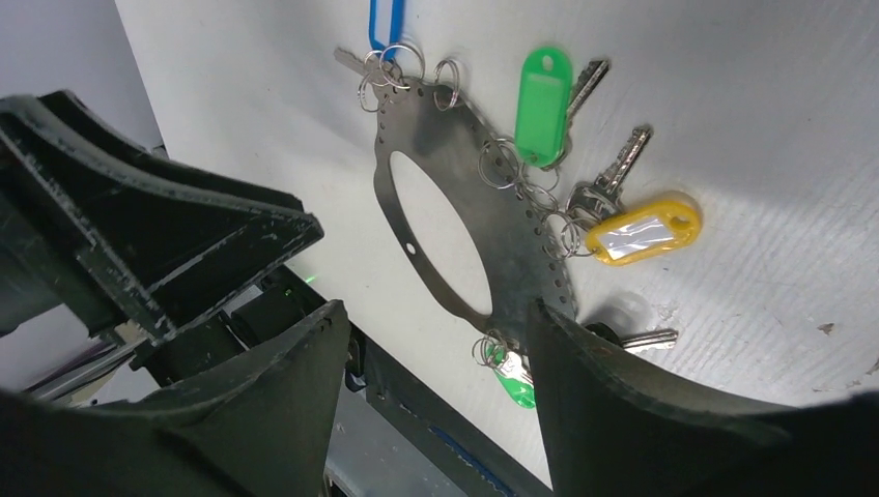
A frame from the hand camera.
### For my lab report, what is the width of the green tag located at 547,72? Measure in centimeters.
Looks like 2.1cm.

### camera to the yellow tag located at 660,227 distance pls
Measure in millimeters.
Looks like 178mm.

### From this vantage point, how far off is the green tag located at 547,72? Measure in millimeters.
179mm from the camera.

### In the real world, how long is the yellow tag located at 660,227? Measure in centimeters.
Probably 4.8cm.

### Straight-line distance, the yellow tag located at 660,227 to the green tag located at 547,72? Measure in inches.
About 3.0in.

